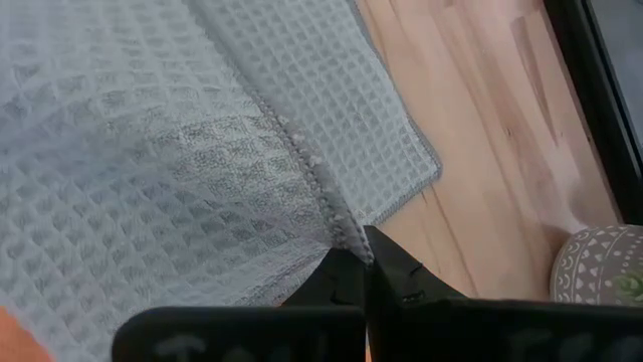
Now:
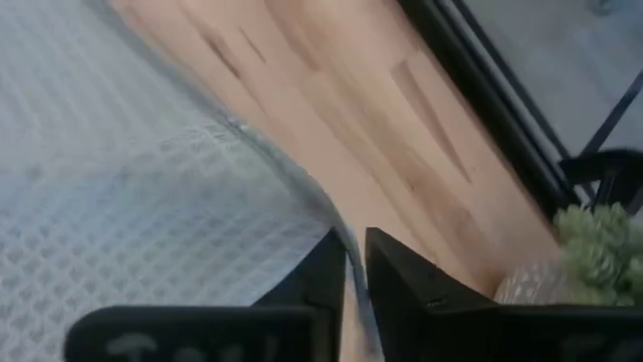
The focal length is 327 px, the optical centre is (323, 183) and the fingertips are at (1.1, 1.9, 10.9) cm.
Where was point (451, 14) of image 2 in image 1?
out of view
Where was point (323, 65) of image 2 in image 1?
[457, 2]
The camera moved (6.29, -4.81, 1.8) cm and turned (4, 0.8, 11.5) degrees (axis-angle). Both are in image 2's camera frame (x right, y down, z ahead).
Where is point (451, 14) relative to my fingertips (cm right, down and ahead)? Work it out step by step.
Match in image 1: out of view, so can't triangulate
Depth by eye ≈ 24.5 cm
Right of the camera ≈ 9.7 cm
Down from the camera ≈ -12.8 cm
From the fingertips = (right, down, depth) - fingertips = (9.7, -12.8, 24.5) - (1.1, 1.9, 10.9) = (8.6, -14.7, 13.6) cm
If I closed now, would that point be between the fingertips? no
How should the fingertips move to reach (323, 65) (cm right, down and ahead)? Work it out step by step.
Match in image 1: (457, 2)
Lens distortion: small
With the camera's turn undone = (457, 2) rotated by (-4, -0.8, -11.5) degrees = (412, 10)
Parallax in x = 412 - 323 = 89 px
Pixels from centre = 412 - 323 = 89 px
Depth = (focal length × move right - pixels from centre × move ahead) / parallax = (327 × 6.29 - 89 × 1.8) / 89 = (2056.83 - 160.2) / 89 = 1896.63 / 89 = 21.3 cm
Right of the camera = (x - centre x) × depth / focal length = (323 - 323) × 21.3 / 327 = 0.0 cm
Down from the camera = (y - centre y) × depth / focal length = (65 - 183) × 21.3 / 327 = -7.7 cm
From the fingertips = (right, down, depth) - fingertips = (0.0, -7.7, 21.3) - (1.1, 1.9, 10.9) = (-1.1, -9.6, 10.4) cm
If I closed now, would that point be between the fingertips? no
